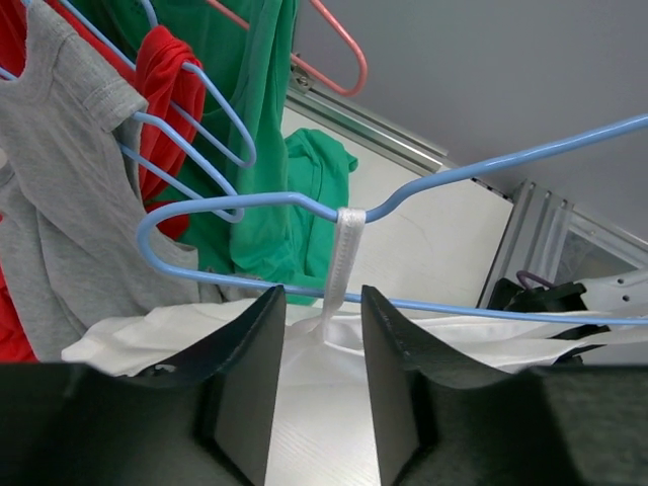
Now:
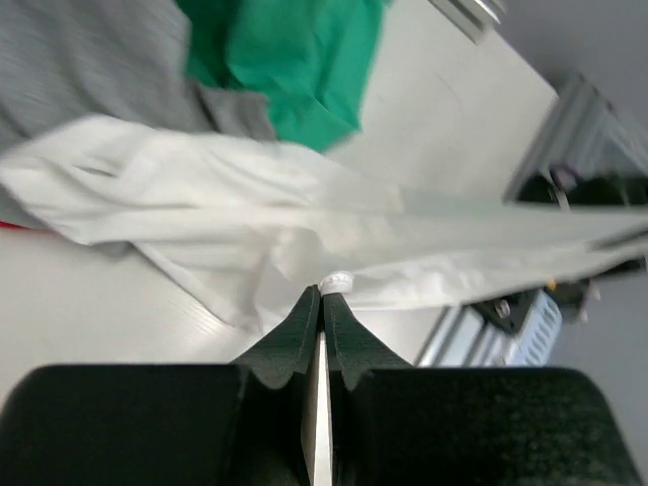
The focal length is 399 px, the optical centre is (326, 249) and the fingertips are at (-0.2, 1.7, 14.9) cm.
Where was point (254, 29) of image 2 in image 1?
[243, 238]
